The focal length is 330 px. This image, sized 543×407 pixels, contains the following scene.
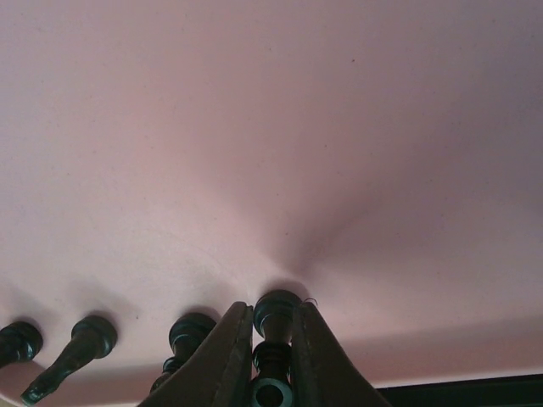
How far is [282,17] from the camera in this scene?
9.4 centimetres

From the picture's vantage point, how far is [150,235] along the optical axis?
0.119 m

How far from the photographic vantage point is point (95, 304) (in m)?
0.131

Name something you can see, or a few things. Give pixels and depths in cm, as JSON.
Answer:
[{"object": "neighbour", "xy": [191, 329], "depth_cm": 12.1}]

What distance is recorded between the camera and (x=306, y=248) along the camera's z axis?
11.1 cm

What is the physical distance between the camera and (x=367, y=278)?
0.363 ft

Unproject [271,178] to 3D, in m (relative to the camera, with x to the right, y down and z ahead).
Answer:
(0.000, -0.008, 0.107)

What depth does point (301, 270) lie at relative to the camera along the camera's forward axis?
0.114 meters

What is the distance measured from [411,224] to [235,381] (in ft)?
0.233

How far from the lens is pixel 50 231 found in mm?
126

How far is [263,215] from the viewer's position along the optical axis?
0.363 ft

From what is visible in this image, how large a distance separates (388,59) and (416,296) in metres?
0.075

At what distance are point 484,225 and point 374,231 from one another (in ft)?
0.106

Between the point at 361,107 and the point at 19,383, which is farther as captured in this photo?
the point at 19,383

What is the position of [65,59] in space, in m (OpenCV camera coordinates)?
(-0.067, -0.047, 0.107)

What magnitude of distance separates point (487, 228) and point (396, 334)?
0.046 meters

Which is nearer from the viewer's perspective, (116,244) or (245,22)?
(245,22)

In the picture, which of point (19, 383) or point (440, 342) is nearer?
point (440, 342)
